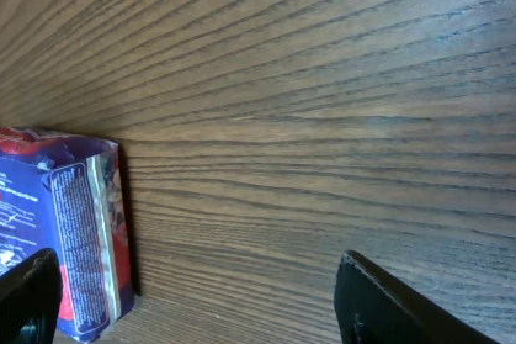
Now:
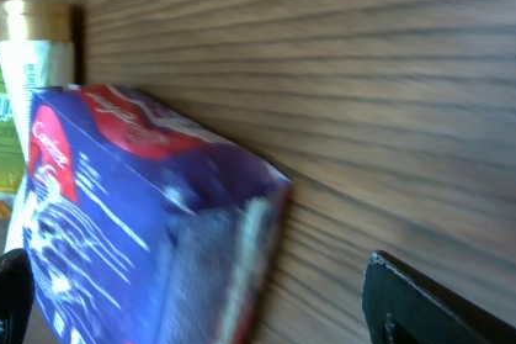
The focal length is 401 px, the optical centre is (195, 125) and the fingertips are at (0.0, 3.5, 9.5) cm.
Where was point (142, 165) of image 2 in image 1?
[25, 157]
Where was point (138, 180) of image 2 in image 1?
[24, 165]
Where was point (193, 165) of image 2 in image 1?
[54, 149]
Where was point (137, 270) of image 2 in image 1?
[37, 216]
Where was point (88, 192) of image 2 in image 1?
[3, 188]
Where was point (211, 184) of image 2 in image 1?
[64, 155]
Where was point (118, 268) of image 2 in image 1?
[29, 221]
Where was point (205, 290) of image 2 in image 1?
[76, 213]
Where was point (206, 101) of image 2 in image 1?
[70, 118]
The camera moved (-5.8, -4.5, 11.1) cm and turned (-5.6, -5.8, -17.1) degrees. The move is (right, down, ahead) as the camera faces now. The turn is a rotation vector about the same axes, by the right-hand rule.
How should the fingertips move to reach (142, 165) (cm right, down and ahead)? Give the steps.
In image 1: (25, 157)
Lens distortion: small
Without the rotation = (25, 157) rotated by (5.6, 5.8, 17.1) degrees = (74, 74)
Parallax in y = 74 - 165 = -91 px
Pixels from centre = 74 - 125 = -51 px
Depth = (focal length * move down - pixels from centre * move ahead) / parallax = (401 * (-4.5) - (-51) * 11.1) / (-91) = (-1804.5 - (-566.1)) / (-91) = -1238.4 / (-91) = 13.6 cm
Right of the camera = (x - centre x) * depth / focal length = (142 - 195) * 13.6 / 401 = -1.8 cm
Down from the camera = (y - centre y) * depth / focal length = (165 - 125) * 13.6 / 401 = 1.4 cm
Offset = (right, down, depth) - fingertips = (-1.8, 1.4, 13.6) - (0.0, 3.5, 9.5) = (-1.8, -2.1, 4.1) cm
Would the fingertips close on that exact spot? no
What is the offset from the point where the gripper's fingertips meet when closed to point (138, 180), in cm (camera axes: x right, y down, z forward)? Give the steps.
In image 1: (24, 165)
Lens distortion: small
Without the rotation = (24, 165) rotated by (5.6, 5.8, 17.1) degrees = (71, 81)
Parallax in y = 81 - 180 = -99 px
Pixels from centre = 81 - 125 = -44 px
Depth = (focal length * move down - pixels from centre * move ahead) / parallax = (401 * (-4.5) - (-44) * 11.1) / (-99) = (-1804.5 - (-488.4)) / (-99) = -1316.1 / (-99) = 13.3 cm
Right of the camera = (x - centre x) * depth / focal length = (138 - 195) * 13.3 / 401 = -1.9 cm
Down from the camera = (y - centre y) * depth / focal length = (180 - 125) * 13.3 / 401 = 1.8 cm
Offset = (right, down, depth) - fingertips = (-1.9, 1.8, 13.3) - (0.0, 3.5, 9.5) = (-1.9, -1.7, 3.8) cm
Would the fingertips close on that exact spot? no
